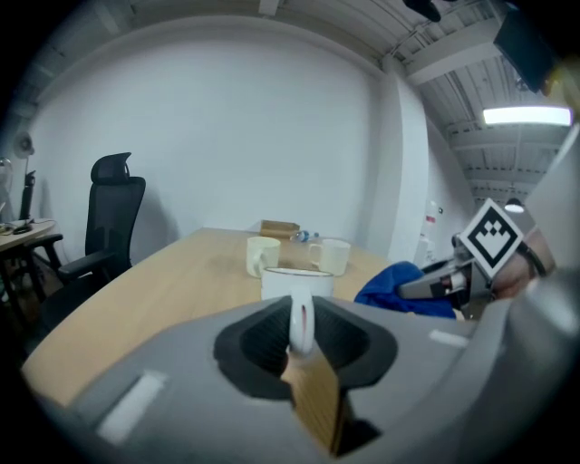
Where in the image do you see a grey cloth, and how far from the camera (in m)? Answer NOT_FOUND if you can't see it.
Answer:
NOT_FOUND
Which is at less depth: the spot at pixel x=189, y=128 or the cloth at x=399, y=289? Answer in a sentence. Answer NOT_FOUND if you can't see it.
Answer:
It looks like the cloth at x=399, y=289 is nearer.
